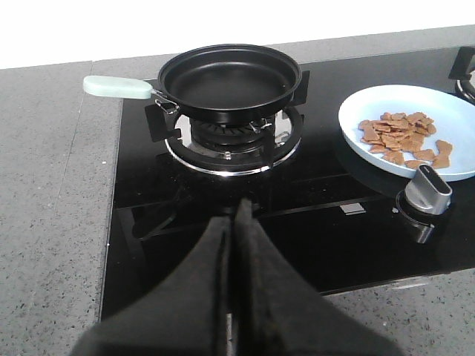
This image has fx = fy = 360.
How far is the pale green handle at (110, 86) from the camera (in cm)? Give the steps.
True size: about 6.3 cm
Edges: (83, 84), (152, 90)
Size in pixels = sqrt((152 - 83)^2 + (90 - 84)^2) = 69 px
Depth = focal length * true size / size in pixels = 360 * 6.3 / 69 = 32.9 cm
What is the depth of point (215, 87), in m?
0.449
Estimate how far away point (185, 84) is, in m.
0.445
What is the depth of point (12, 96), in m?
0.568
